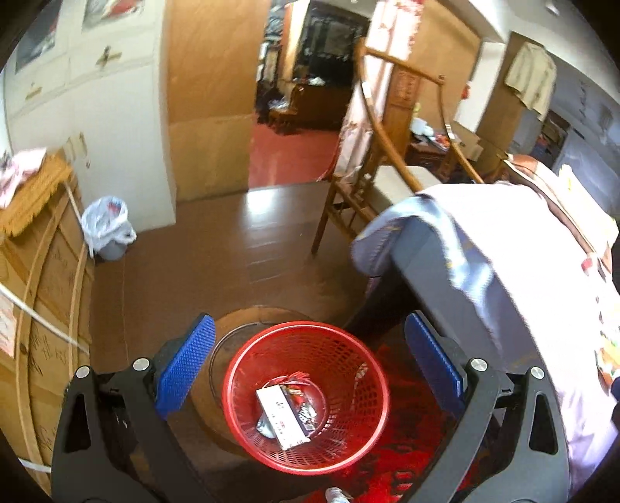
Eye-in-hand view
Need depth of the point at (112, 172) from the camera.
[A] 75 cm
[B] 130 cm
[A]
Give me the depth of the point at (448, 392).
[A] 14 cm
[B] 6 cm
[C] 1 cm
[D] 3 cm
[B]
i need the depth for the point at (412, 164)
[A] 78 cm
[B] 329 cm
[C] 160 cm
[C]
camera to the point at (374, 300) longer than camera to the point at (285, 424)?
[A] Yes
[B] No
[A]
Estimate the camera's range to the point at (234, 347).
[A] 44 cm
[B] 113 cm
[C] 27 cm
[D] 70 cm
[A]
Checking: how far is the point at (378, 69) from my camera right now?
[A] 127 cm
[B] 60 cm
[A]
